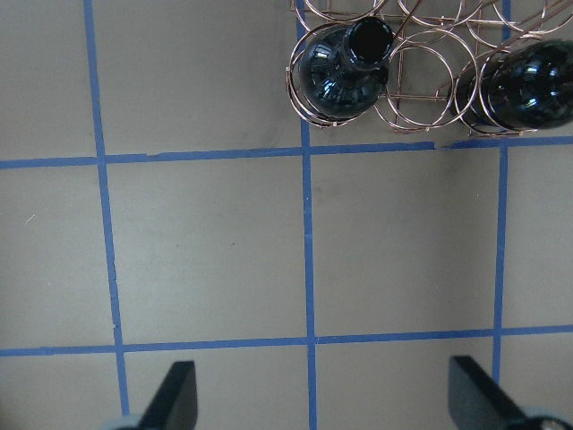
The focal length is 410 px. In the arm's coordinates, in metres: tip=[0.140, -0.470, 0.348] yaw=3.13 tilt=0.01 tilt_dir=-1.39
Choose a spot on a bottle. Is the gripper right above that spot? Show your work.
Bottle: at (353, 90)
Spot straight below the gripper: (299, 238)
Error right in the picture ≈ 0.038 m
Error up in the picture ≈ 0.138 m
Picture right, in the arm's axes = (cos(yaw), sin(yaw)) = (cos(3.13), sin(3.13)) = (-1.000, 0.012)
Picture up, in the arm's axes = (-sin(yaw), cos(yaw)) = (-0.012, -1.000)
Move = error right * picture right + error up * picture up = 0.038 * (-1.000, 0.012) + 0.138 * (-0.012, -1.000) = (-0.040, -0.138) m
Target = tip + move = (0.140, -0.470) + (-0.040, -0.138) = (0.100, -0.608) m
Distance to move = sqrt((-0.040)^2 + (-0.138)^2) = 0.144 m
Lined up (within 0.02 m)? 0.144 >= 0.02, so no
